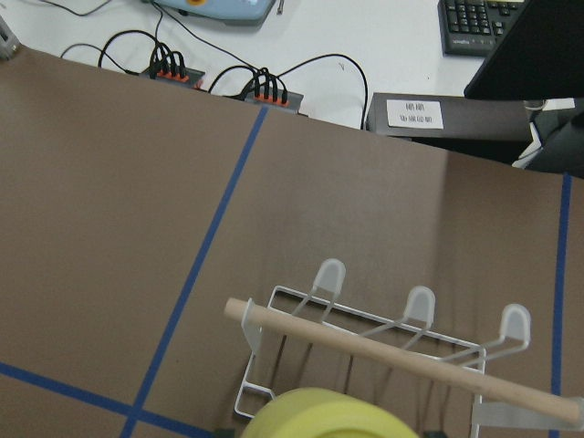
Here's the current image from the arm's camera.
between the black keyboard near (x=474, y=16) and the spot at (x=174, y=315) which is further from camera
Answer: the black keyboard near (x=474, y=16)
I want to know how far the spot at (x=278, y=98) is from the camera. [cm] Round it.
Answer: around 68 cm
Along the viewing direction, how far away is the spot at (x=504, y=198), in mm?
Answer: around 522 mm
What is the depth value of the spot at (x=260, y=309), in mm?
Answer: around 280 mm
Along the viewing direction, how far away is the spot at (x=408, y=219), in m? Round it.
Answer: around 0.51 m
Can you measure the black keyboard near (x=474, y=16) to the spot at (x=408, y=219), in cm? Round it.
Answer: around 52 cm
